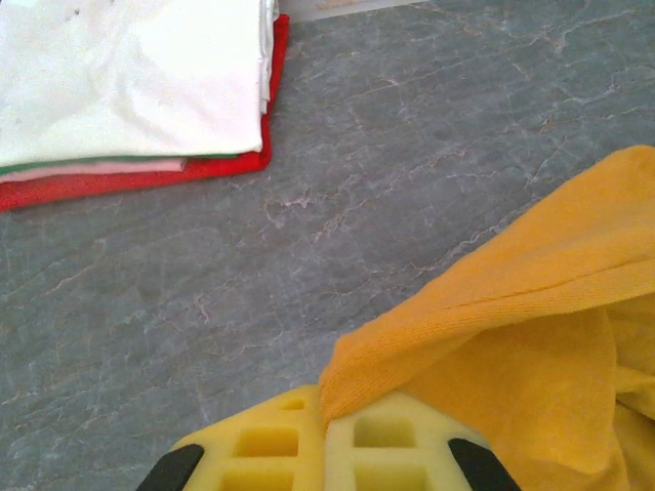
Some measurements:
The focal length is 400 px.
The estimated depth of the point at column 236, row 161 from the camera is 32.6 centimeters.
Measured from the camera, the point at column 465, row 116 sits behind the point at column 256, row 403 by 6.4 centimeters.
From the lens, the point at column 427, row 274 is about 27.1 centimeters away.
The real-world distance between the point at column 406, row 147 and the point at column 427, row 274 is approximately 10.8 centimeters.
